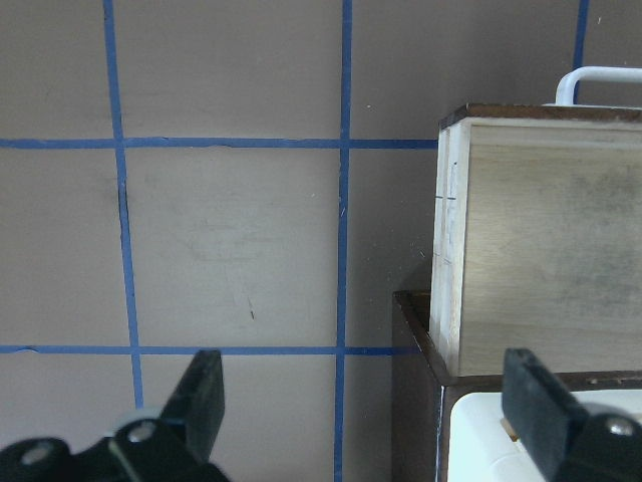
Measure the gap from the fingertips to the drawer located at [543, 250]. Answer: approx. 295 millimeters
